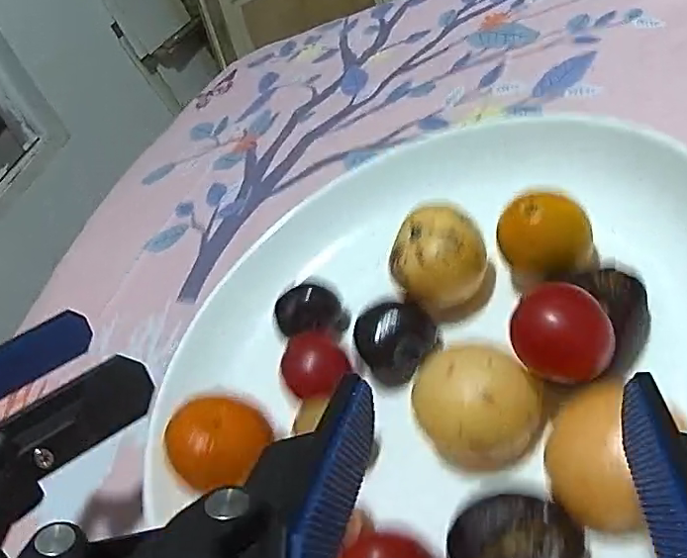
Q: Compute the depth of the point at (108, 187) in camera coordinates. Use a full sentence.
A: The point at (108, 187) sits 1.472 m from the camera.
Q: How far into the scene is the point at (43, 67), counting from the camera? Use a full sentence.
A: Measured from the camera, the point at (43, 67) is 1.304 m away.
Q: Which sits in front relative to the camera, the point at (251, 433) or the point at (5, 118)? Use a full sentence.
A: Between the point at (251, 433) and the point at (5, 118), the lens is nearest to the point at (251, 433).
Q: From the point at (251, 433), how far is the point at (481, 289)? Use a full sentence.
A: In the real scene, the point at (251, 433) and the point at (481, 289) are separated by 0.111 m, point to point.
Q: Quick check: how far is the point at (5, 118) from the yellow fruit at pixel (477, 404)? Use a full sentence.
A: The point at (5, 118) and the yellow fruit at pixel (477, 404) are 1.510 m apart.
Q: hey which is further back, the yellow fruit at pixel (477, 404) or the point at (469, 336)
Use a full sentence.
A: Depth comparison of the yellow fruit at pixel (477, 404) and the point at (469, 336): the farther is the point at (469, 336).
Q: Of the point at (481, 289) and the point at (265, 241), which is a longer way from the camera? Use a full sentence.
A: Of the pair the point at (481, 289) and the point at (265, 241), the one farther out is the point at (265, 241).
